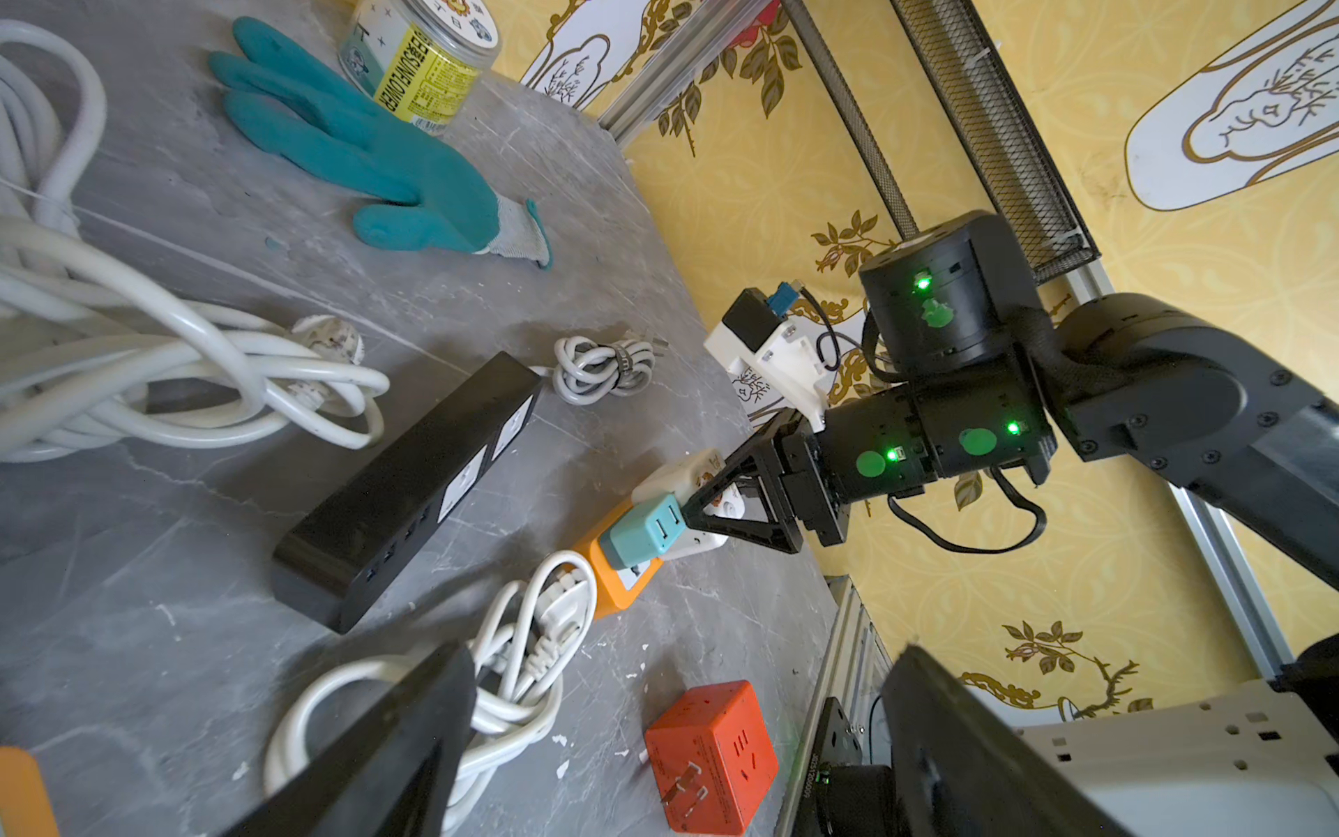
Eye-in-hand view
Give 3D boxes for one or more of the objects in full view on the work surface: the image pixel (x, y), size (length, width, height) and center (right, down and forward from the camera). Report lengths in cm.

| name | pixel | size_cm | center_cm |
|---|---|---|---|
| black power strip | [332, 567] | [14.9, 4.1, 5.5] | [-12.9, 2.6, 24.6] |

